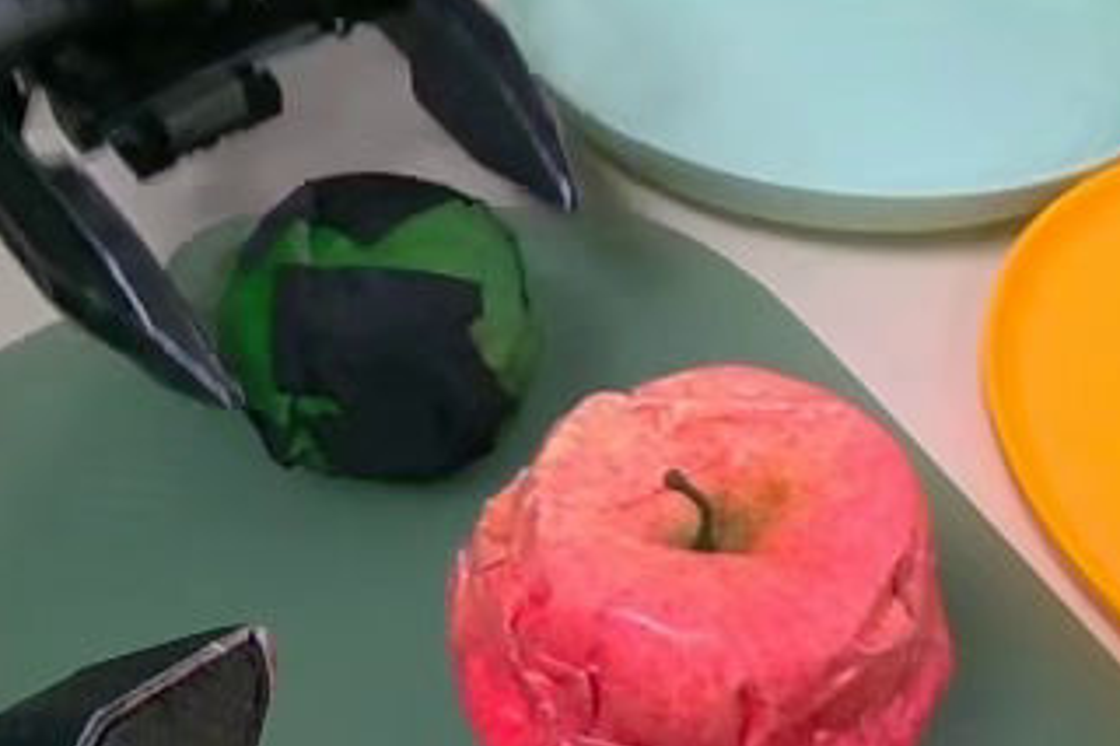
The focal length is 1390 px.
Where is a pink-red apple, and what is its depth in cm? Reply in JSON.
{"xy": [698, 611], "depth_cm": 18.8}
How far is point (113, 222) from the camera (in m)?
0.251
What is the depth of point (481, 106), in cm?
30.6
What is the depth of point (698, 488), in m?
0.209
